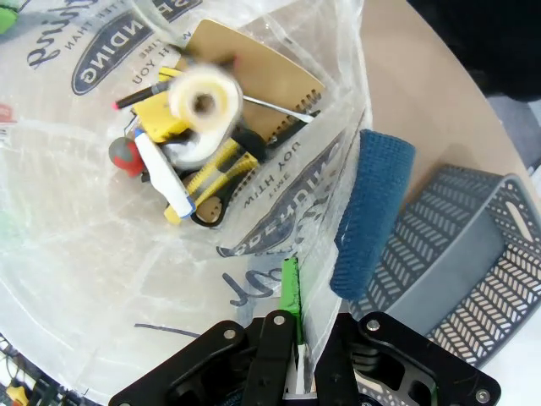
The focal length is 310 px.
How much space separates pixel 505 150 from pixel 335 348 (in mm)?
415

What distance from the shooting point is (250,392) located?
0.07m

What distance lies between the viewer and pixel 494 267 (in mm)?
369

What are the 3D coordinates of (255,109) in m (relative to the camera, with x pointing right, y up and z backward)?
(-0.006, 0.057, -0.166)

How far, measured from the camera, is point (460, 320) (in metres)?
0.37

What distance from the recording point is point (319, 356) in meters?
0.09

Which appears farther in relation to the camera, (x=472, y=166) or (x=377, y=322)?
(x=472, y=166)

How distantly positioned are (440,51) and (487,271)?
0.32m

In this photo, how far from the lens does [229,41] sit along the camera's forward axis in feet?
0.49

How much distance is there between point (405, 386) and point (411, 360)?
0.48 inches

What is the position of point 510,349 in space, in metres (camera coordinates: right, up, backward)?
(0.450, -0.253, -0.393)

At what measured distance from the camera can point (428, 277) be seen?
375 millimetres

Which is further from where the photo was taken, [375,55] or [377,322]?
[375,55]

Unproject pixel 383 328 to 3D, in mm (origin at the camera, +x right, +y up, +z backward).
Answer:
(38, -38, -91)

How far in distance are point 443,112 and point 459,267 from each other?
0.21m

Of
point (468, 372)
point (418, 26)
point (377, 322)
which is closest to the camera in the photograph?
point (468, 372)

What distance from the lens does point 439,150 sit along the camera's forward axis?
0.34 meters

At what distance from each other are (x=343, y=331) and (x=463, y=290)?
398mm

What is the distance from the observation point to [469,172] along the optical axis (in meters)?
0.27

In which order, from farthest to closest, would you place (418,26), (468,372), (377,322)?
(418,26)
(377,322)
(468,372)

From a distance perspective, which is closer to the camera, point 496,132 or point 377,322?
point 377,322

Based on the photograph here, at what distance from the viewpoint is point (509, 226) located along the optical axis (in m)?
0.32

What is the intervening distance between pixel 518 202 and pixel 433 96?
0.17m
